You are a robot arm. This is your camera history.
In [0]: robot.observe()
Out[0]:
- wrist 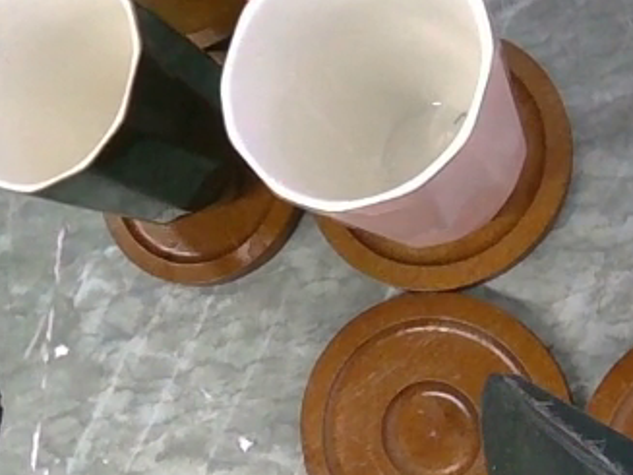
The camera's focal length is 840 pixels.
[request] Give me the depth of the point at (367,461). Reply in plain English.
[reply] It's roughly 340 millimetres from the lens.
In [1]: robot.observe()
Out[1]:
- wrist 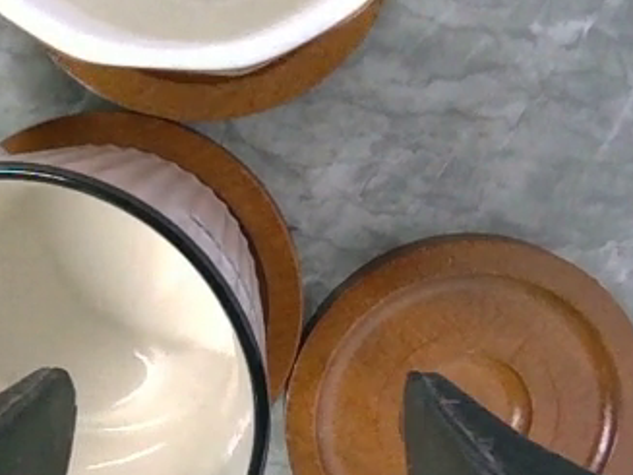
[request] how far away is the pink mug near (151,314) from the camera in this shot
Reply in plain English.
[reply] I'd estimate 238 millimetres.
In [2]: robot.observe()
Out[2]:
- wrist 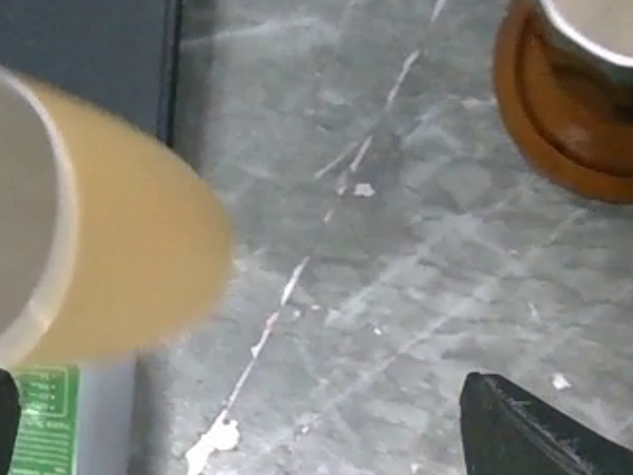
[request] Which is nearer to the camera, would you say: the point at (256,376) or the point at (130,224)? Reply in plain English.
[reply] The point at (130,224).
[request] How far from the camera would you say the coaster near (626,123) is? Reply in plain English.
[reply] 326 millimetres.
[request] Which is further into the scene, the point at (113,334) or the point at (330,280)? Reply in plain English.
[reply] The point at (330,280) is further.
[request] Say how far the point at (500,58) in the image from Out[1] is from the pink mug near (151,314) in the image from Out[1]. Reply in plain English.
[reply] My estimate is 123 millimetres.
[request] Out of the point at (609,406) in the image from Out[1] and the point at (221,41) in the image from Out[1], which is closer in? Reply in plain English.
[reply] Should be the point at (221,41) in the image from Out[1].
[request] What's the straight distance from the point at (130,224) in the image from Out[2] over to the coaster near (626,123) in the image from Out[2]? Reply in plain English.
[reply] About 202 millimetres.
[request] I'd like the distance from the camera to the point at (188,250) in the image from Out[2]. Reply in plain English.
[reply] About 243 millimetres from the camera.
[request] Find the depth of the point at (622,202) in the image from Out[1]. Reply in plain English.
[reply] That's 254 millimetres.
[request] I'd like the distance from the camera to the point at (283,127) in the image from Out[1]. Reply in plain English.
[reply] The camera is 243 millimetres from the point at (283,127) in the image from Out[1].
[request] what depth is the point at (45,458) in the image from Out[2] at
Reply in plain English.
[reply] Its depth is about 348 millimetres.
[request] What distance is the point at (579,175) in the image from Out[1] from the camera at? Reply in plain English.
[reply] The point at (579,175) in the image from Out[1] sits about 251 millimetres away.
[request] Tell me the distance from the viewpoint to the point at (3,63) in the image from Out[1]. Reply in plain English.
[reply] Estimated at 234 millimetres.
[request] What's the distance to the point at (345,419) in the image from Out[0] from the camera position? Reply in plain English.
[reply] I'd estimate 346 millimetres.
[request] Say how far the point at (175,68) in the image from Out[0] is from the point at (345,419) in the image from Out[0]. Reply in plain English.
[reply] My estimate is 156 millimetres.
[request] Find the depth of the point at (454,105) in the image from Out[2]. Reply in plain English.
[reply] Its depth is about 357 millimetres.
